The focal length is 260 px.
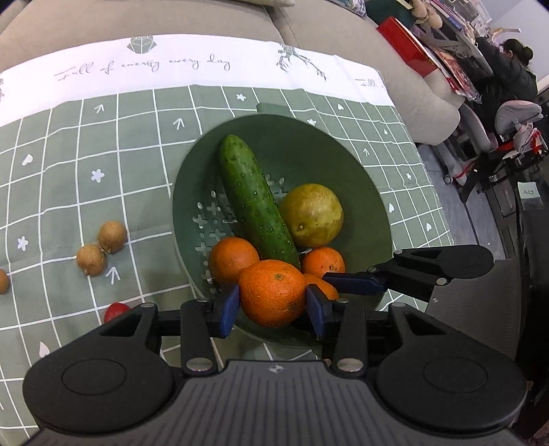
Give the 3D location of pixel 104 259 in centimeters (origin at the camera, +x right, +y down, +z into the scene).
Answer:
(-14.4, 2.6, 18.0)

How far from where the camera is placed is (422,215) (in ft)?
1.32

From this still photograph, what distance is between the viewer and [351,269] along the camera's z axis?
0.816ft

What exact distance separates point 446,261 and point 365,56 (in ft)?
2.18

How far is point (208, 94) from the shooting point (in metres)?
0.29

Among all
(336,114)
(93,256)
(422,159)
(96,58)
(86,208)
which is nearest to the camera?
(93,256)

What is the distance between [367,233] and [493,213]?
2.46 m

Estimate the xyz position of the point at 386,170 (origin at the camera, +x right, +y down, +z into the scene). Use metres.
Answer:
(0.187, -0.098, 0.394)

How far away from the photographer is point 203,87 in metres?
0.29

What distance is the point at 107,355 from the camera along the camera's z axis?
0.06 metres

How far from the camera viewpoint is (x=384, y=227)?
23.4 centimetres

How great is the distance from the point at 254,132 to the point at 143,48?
270mm

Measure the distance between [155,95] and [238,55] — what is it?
6.85 inches

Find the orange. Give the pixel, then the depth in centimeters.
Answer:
[272, 292], 13.9 centimeters

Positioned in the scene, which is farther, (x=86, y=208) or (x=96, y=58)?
(x=96, y=58)

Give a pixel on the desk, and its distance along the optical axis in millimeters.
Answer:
[68, 154], 195 millimeters

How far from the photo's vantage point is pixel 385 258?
0.725 feet

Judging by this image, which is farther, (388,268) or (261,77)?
(261,77)

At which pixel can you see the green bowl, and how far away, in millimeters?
(349, 184), 252 millimeters

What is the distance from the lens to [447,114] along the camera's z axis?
86.5 cm
